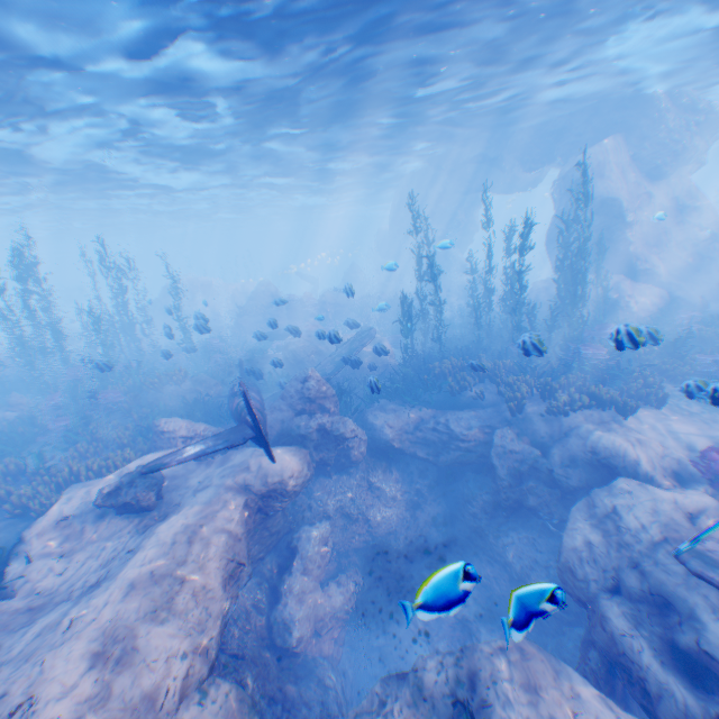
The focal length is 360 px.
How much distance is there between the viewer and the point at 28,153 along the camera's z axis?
1831cm

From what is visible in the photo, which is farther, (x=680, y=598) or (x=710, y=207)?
(x=710, y=207)

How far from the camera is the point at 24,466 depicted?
1192cm

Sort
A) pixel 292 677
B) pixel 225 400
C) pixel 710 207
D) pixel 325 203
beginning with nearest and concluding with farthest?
pixel 292 677, pixel 225 400, pixel 710 207, pixel 325 203

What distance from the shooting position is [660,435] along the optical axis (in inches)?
397

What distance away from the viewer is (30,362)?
58.1 feet

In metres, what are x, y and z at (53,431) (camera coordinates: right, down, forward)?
(-12.70, 3.01, 14.91)

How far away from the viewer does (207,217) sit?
158 ft

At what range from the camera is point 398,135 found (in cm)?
2241

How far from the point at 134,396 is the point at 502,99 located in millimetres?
23306

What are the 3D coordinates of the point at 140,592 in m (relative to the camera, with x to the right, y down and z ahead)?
(-3.87, 4.12, 6.36)

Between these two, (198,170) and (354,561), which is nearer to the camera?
(354,561)

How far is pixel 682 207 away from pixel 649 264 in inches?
206

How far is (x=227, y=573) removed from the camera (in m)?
7.35

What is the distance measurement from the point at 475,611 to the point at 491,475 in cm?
437

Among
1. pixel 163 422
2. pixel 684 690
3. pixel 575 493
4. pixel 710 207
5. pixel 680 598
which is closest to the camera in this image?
pixel 684 690

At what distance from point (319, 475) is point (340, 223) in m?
68.8

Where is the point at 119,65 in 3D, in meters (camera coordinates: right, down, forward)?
(-7.81, -9.56, 11.70)

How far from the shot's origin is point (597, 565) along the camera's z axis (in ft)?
25.2

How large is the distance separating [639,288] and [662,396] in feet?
34.7

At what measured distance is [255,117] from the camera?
1711 centimetres

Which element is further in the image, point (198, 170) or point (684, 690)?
point (198, 170)

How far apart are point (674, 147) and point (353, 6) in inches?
797
